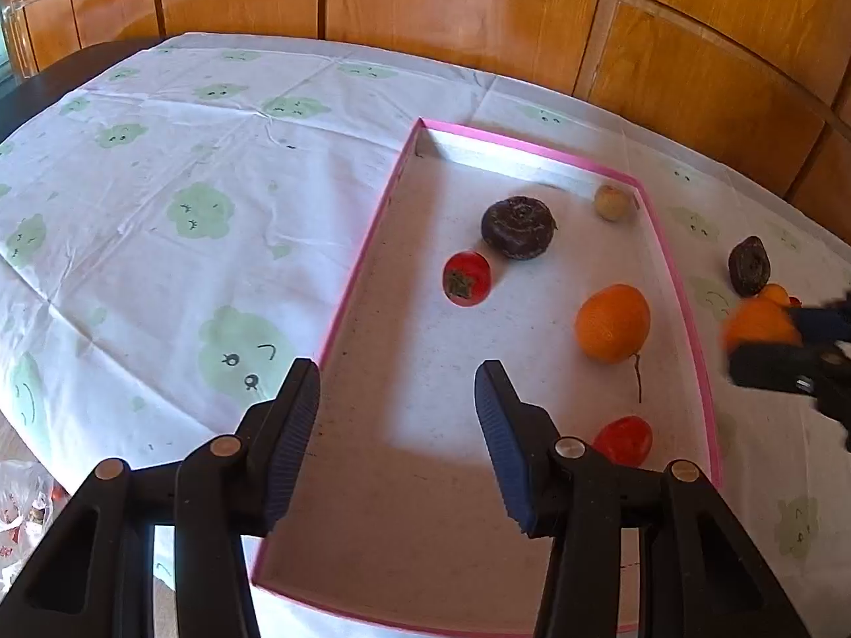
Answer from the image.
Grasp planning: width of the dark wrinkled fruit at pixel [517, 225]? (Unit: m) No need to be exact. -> Approximately 0.04 meters
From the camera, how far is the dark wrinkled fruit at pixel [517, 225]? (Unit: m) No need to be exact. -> Approximately 0.22 meters
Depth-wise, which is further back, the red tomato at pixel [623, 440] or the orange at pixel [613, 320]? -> The orange
